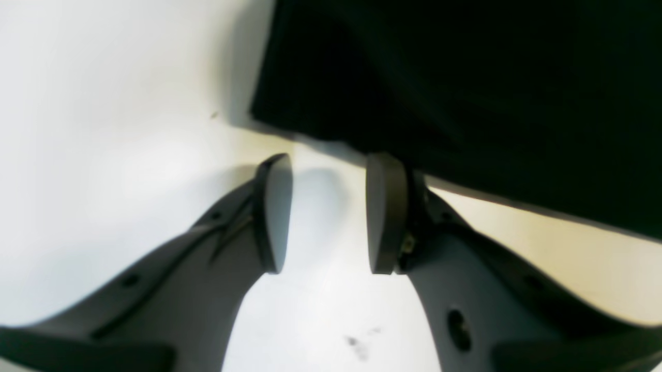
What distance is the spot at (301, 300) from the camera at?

About 12.9 centimeters

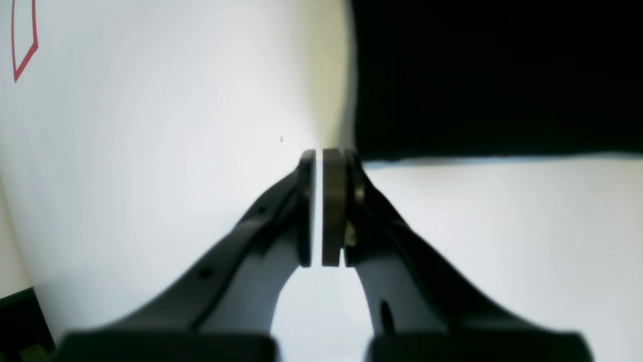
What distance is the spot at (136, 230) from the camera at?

About 22.5 centimeters

